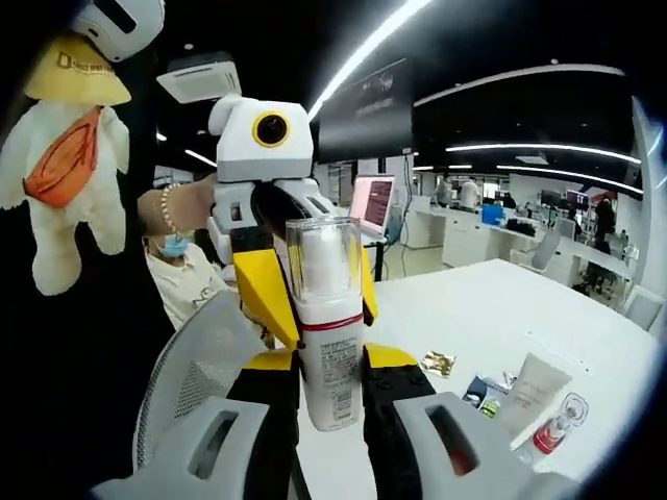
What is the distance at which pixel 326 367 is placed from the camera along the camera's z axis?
0.278ft

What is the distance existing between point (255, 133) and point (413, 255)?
11.984 ft

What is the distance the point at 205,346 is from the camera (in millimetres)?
236

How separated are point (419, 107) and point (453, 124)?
3.241ft

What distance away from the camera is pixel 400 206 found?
13.490 ft

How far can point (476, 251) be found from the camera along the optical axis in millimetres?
2333

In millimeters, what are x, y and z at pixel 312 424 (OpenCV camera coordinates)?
(-27, 254, 248)

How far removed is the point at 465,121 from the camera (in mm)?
3279

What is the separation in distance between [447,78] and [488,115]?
1456mm

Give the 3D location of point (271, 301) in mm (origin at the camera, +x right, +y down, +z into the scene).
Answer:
(-24, 21, 87)

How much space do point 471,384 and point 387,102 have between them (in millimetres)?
803

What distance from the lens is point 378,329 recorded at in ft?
1.609

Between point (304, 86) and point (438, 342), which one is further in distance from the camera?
point (304, 86)

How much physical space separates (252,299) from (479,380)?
429mm

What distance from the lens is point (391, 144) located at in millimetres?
621

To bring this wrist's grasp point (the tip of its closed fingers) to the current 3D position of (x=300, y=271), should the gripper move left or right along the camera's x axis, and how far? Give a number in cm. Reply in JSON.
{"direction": "left", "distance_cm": 2.3}

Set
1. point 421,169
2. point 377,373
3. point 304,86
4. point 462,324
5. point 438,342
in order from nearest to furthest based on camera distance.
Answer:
1. point 377,373
2. point 438,342
3. point 462,324
4. point 304,86
5. point 421,169

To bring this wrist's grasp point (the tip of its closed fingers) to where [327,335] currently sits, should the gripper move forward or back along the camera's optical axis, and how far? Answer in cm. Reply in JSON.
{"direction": "back", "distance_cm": 4.4}

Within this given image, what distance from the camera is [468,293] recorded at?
639 mm

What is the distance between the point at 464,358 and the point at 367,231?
0.624m

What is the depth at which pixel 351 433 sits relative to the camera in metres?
0.230

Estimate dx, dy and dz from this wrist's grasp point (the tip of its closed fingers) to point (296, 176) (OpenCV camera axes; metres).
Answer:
(-0.039, -0.116, 0.044)

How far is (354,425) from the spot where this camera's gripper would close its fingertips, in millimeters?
233

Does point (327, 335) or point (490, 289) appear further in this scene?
point (490, 289)

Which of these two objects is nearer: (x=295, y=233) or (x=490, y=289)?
(x=295, y=233)

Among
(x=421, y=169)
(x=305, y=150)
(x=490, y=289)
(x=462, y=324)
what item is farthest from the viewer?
(x=421, y=169)

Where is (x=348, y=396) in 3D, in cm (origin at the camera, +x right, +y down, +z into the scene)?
(0.9, 7.0, 8.9)
